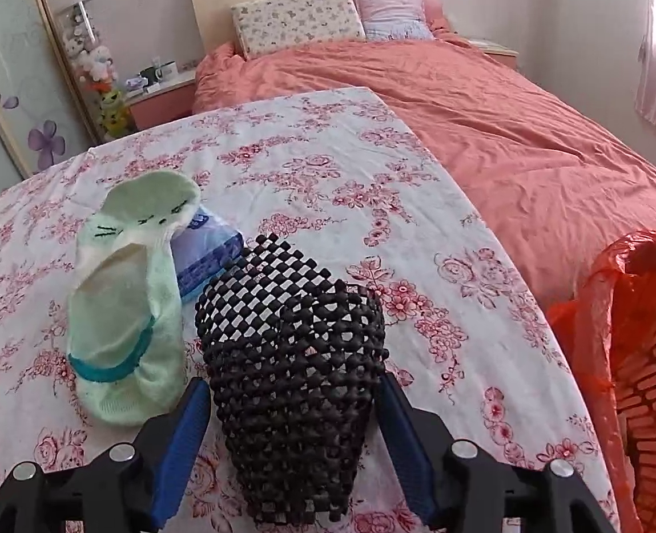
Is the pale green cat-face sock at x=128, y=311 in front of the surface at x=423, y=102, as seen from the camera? yes
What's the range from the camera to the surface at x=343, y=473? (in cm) The camera is 9.5 centimeters from the surface at x=343, y=473.
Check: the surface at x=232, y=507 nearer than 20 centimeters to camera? yes
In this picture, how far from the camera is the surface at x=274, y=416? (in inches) 3.9 inches, roughly.
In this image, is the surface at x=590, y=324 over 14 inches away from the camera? no
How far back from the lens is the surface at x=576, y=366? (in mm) About 140 millimeters from the camera.
